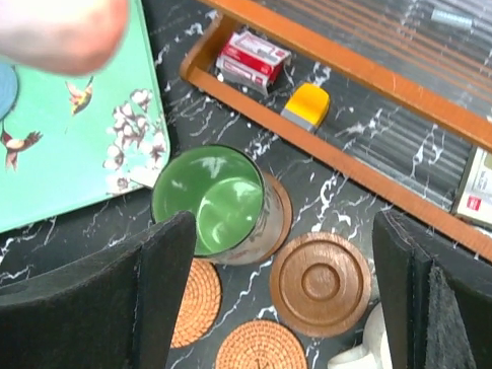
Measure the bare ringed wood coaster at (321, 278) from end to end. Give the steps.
Real span ~ 10.7 cm
Edge pixels: (320, 232), (320, 337)
Span in pixels = 337 - 232 = 105 px
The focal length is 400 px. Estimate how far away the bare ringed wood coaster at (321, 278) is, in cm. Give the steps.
Distance from the camera = focal length * real span / span in pixels = 400 * 10.7 / 105 = 40.8 cm
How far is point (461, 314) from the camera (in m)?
0.07
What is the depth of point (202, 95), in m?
0.51
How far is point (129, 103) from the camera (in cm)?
50.9
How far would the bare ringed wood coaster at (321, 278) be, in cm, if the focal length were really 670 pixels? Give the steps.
Distance from the camera = focal length * real span / span in pixels = 670 * 10.7 / 105 = 68.3 cm
